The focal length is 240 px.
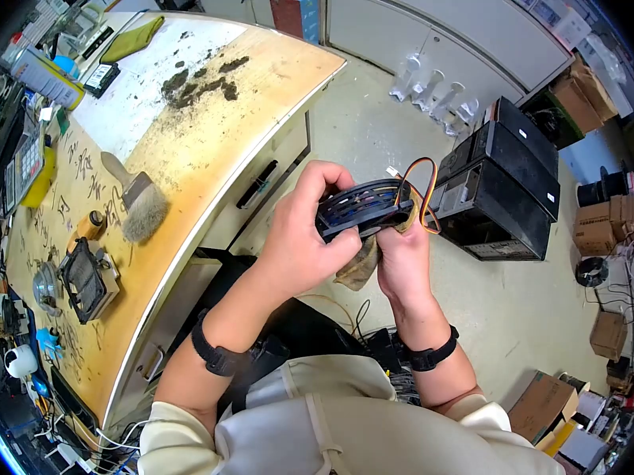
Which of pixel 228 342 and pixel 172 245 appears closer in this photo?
pixel 228 342

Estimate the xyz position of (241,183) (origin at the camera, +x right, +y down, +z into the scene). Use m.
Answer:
(-0.126, -0.091, 0.388)

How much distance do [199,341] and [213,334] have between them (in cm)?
2.1

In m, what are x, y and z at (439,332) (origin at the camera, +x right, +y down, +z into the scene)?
(0.139, 0.106, 0.234)

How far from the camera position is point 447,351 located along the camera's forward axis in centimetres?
24.0

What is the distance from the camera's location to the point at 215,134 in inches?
9.94

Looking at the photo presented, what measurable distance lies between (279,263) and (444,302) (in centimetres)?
103.0

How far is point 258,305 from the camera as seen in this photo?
0.209 meters

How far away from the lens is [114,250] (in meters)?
0.240

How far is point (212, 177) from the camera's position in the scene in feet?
0.815

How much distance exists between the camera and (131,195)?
226 mm

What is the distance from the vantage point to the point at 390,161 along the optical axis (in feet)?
3.267

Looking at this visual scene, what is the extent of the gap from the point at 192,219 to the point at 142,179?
0.289 feet

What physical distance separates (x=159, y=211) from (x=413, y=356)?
338 millimetres

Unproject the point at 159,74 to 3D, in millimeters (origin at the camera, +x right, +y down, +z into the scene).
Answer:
(-246, -264, 260)

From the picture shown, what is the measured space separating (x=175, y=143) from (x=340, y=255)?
245mm

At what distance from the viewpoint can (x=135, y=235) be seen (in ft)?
0.706

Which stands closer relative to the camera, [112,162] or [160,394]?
[160,394]

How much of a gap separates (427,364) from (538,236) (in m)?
0.715

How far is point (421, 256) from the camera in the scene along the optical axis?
0.225 m
